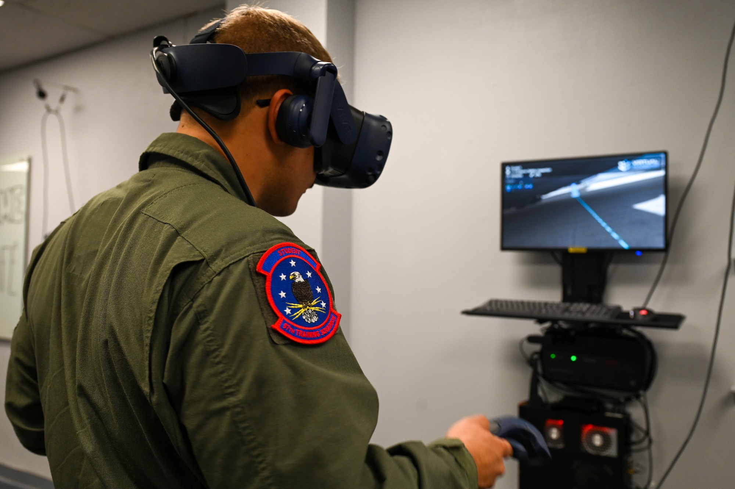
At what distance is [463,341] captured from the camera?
2.25m

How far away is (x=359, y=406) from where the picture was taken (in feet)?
1.82

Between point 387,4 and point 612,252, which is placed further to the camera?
point 387,4

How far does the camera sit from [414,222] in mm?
2375

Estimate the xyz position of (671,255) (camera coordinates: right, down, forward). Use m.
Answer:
(1.10, 0.04, 1.88)

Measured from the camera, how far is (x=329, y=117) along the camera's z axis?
82 cm

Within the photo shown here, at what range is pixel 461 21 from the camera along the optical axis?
2301 mm

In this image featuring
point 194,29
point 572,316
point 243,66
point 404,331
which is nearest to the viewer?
point 243,66

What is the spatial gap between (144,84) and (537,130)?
7.44ft

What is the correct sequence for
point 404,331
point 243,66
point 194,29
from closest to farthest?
1. point 243,66
2. point 404,331
3. point 194,29

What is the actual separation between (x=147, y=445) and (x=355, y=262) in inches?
76.6

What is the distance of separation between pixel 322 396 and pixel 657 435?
1.83 metres

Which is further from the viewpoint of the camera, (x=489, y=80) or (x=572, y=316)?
(x=489, y=80)

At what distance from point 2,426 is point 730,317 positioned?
162 inches

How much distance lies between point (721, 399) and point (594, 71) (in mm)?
1271

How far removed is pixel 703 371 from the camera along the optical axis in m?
1.83

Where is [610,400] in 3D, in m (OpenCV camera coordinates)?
(0.86, 0.55, 1.85)

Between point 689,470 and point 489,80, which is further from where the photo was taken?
point 489,80

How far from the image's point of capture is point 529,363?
203 cm

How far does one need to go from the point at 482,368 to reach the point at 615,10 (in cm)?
151

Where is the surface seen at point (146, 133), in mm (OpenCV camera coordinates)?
(-1286, -644, 3037)

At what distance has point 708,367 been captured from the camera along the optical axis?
1820 mm

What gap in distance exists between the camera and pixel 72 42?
3238 mm
